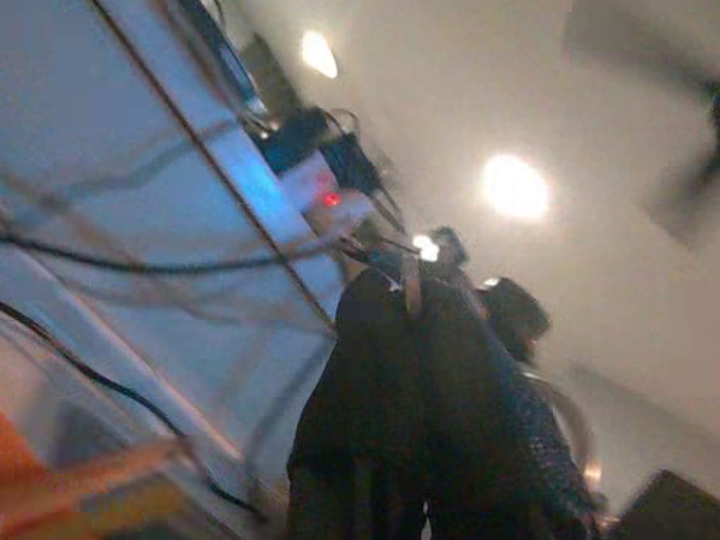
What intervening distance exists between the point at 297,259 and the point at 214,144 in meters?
0.128

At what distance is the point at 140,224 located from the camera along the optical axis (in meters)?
0.404

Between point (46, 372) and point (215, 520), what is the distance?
8.01 inches

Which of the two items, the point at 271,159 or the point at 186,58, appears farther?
the point at 271,159

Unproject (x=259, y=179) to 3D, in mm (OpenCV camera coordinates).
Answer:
(-88, -78, 426)

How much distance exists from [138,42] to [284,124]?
0.160 metres

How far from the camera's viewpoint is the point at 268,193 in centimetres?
43.2

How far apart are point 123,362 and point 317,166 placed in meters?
0.264

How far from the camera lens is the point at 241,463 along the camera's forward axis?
511mm

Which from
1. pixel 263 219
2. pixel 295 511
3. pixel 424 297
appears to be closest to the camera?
pixel 295 511

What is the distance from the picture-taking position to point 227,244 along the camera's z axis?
1.450 ft

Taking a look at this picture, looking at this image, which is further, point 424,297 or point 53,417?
point 53,417

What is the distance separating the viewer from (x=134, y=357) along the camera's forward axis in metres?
0.446

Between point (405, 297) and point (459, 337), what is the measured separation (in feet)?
0.051

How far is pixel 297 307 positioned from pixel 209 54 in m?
0.243

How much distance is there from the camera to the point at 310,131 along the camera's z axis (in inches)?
19.90

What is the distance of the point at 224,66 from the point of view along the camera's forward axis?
0.355 meters

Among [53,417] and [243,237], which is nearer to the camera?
[53,417]

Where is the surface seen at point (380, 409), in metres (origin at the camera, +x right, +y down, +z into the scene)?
(0.003, 0.018, 0.063)

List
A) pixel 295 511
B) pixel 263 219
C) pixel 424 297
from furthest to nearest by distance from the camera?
pixel 263 219 > pixel 424 297 > pixel 295 511

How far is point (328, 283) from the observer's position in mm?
478

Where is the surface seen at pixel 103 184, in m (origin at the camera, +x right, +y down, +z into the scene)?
(-0.202, -0.067, 0.384)

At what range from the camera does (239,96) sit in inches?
14.44
